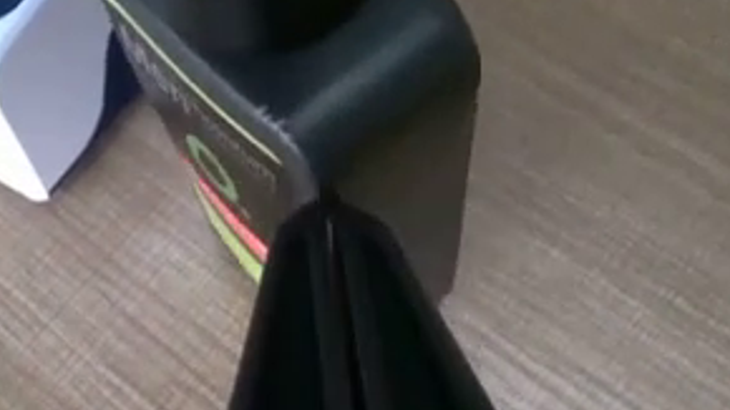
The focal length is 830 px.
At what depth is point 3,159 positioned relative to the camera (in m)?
0.214

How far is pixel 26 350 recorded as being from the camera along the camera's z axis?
210 mm

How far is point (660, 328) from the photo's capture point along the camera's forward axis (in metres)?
0.216

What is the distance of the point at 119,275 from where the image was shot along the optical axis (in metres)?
0.221

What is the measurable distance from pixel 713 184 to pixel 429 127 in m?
0.130

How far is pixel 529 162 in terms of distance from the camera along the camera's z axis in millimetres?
237

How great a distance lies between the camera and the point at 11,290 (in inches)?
8.55

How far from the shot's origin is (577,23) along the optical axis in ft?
0.841

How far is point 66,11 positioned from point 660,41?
6.58 inches

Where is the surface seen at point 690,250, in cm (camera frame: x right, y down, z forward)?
(8.4, 1.2, 22.5)

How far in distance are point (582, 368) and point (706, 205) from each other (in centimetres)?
5.7

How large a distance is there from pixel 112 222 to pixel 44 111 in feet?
0.122

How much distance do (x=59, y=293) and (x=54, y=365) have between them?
0.021 meters

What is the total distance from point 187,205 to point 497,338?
9.3cm

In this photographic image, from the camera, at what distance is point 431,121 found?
132 mm

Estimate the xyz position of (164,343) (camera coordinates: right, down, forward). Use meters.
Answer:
(-0.054, 0.037, 0.212)

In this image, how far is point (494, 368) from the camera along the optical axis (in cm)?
21.1

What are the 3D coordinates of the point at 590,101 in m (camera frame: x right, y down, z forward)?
(0.062, -0.029, 0.245)
